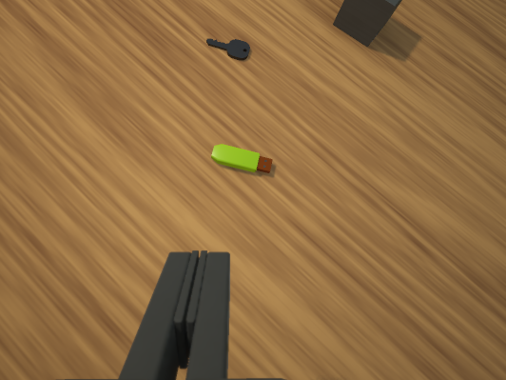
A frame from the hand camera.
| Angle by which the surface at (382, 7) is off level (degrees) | 90° |
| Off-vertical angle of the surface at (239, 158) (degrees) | 89° |
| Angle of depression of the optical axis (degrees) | 69° |
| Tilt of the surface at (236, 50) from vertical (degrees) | 89° |
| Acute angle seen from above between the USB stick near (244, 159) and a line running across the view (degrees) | 11° |
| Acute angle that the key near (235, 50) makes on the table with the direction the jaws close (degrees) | 14° |
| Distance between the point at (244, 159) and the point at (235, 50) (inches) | 5 inches |
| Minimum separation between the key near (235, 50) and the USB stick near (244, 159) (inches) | 4 inches |
